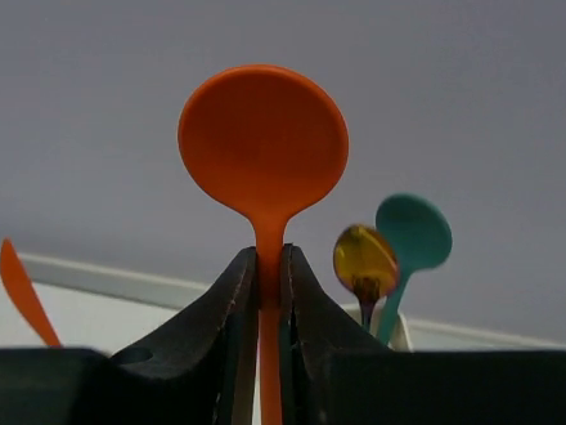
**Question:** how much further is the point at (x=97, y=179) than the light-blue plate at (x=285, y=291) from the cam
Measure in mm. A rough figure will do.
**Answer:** not found

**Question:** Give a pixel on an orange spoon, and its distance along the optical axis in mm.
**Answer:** (x=264, y=146), 122 mm

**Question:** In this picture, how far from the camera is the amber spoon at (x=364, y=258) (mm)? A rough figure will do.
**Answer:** 249

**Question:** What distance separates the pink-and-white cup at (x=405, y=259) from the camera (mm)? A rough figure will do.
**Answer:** no pink-and-white cup in this image

